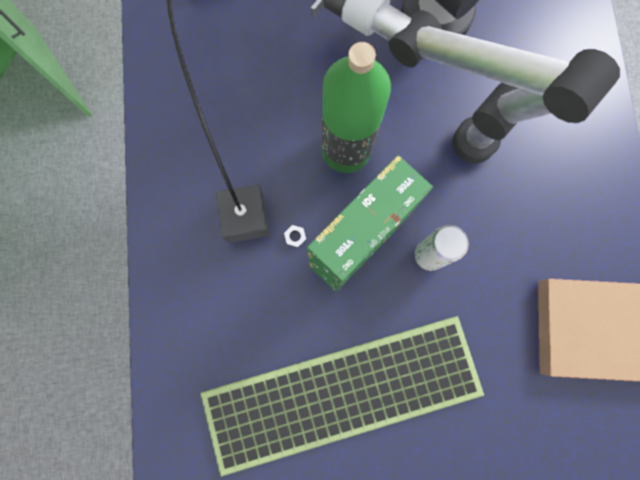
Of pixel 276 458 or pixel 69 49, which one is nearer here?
pixel 276 458

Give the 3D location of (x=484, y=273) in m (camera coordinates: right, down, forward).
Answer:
(0.278, 0.057, 0.837)

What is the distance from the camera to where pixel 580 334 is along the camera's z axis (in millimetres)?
781

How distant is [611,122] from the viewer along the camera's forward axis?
0.88 m

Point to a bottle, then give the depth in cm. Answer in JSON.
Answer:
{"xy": [353, 108], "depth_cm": 62.3}

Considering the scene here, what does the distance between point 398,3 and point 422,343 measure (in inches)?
24.35

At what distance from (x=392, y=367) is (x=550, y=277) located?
310 millimetres

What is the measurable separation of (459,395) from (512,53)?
511 mm

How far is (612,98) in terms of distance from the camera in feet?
2.92

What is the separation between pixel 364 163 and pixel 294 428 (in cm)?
44.9

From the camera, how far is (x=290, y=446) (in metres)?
0.77

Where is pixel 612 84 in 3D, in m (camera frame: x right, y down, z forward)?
(0.340, -0.181, 0.576)

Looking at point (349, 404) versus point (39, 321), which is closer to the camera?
point (349, 404)

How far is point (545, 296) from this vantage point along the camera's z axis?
0.80 metres

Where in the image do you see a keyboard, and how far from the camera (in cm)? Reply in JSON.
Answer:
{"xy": [340, 395], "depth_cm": 78.9}

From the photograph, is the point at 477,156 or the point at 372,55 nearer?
the point at 372,55

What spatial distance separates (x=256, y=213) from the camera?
78.9 cm

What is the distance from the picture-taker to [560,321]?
2.574 ft

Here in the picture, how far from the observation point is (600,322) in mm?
785
